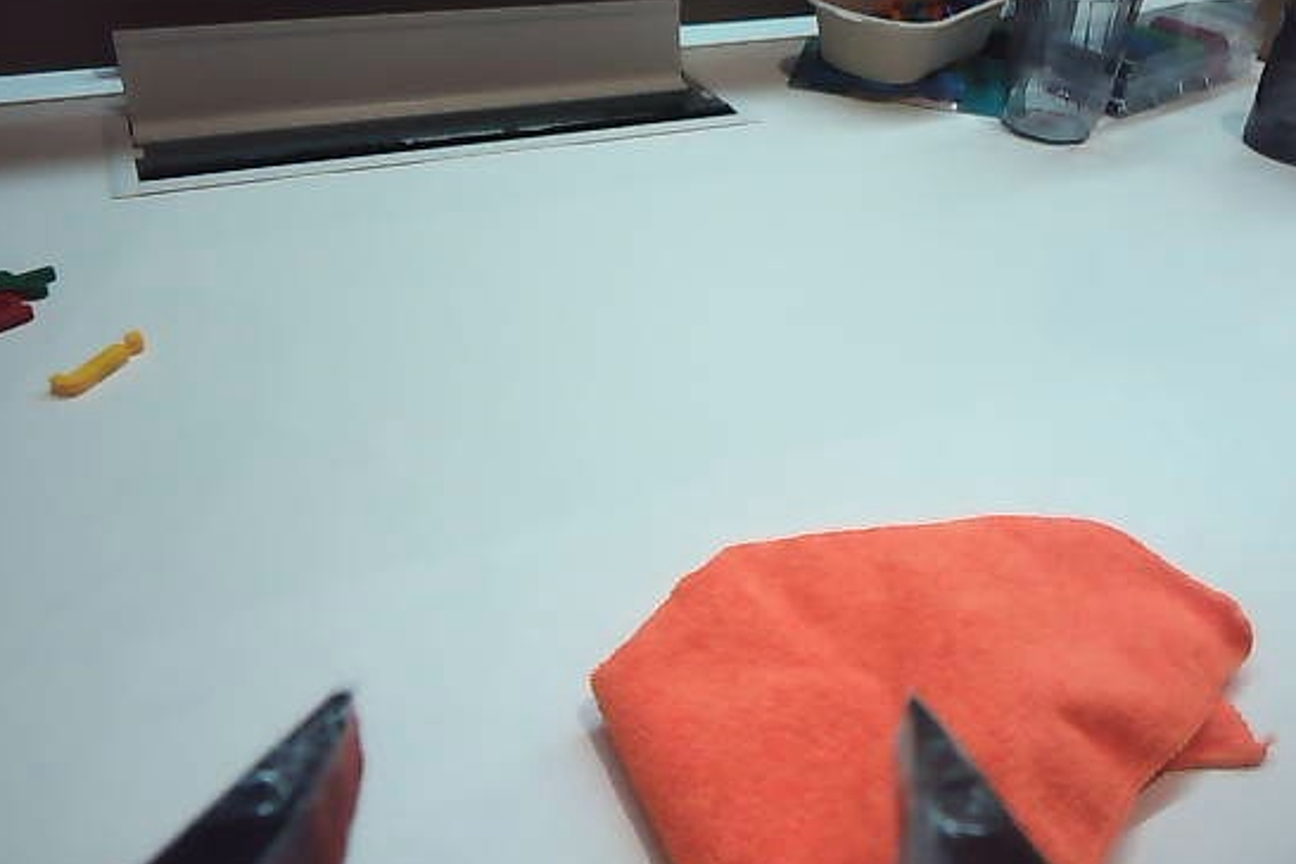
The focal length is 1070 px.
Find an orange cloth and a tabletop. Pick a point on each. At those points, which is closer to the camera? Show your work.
Orange cloth: pixel (948, 684), depth ≈ 31.4 cm
Tabletop: pixel (663, 331), depth ≈ 50.4 cm
Compare the depths: 31.4 < 50.4
Answer: orange cloth
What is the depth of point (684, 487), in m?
0.41
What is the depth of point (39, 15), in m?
0.63
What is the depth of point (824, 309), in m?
0.53
